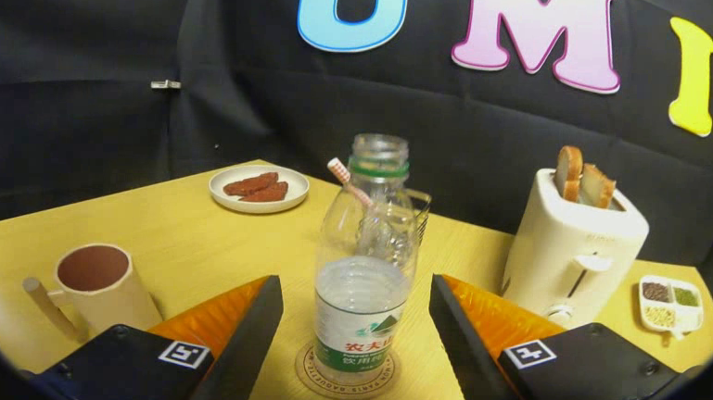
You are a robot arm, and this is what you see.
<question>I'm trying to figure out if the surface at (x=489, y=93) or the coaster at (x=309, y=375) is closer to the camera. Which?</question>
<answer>The coaster at (x=309, y=375)</answer>
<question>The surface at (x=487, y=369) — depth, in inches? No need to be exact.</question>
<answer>3 inches</answer>
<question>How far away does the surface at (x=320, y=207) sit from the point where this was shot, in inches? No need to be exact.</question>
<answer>23 inches</answer>
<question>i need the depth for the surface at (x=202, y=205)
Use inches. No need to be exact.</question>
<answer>21 inches</answer>
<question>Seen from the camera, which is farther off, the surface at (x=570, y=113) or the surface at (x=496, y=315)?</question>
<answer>The surface at (x=570, y=113)</answer>
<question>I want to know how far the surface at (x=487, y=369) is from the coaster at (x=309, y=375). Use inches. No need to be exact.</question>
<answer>8 inches</answer>
